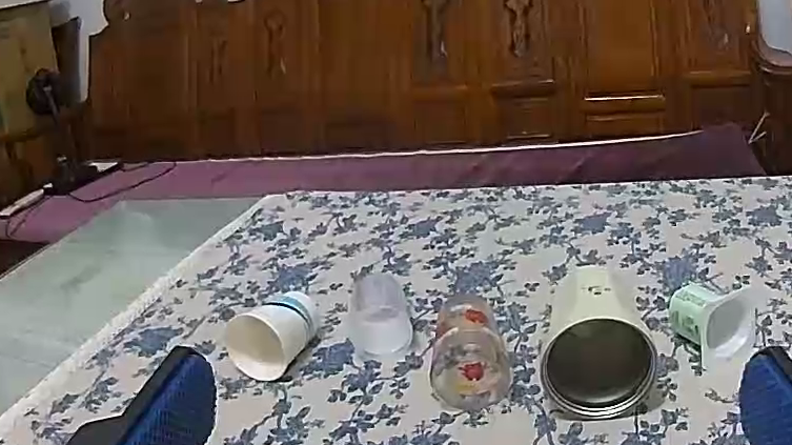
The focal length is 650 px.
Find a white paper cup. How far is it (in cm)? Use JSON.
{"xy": [267, 337], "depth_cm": 56.3}
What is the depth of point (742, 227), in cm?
76.0
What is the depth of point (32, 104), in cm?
176.0
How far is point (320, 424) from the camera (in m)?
0.505
